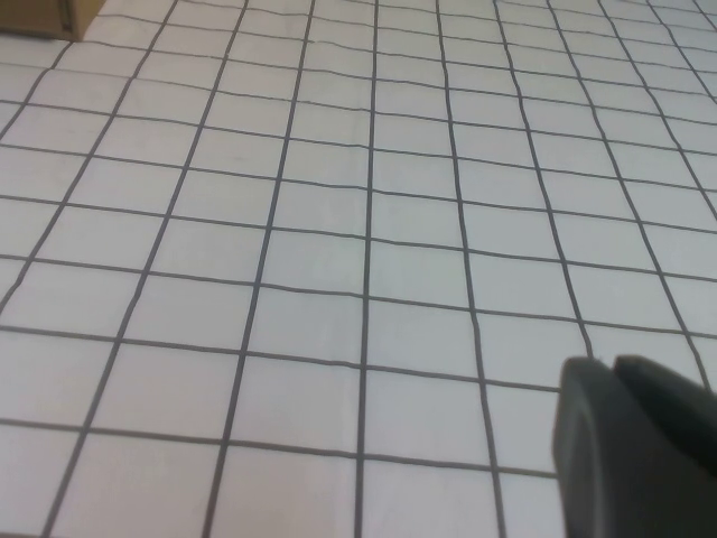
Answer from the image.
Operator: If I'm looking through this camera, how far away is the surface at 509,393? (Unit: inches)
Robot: 10.7 in.
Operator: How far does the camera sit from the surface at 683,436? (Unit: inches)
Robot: 3.4 in.
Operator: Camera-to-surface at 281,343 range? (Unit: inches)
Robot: 10.9 in.
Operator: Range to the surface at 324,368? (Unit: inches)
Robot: 10.7 in.
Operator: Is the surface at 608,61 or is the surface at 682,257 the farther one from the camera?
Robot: The surface at 608,61.
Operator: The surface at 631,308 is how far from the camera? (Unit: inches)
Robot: 12.5 in.
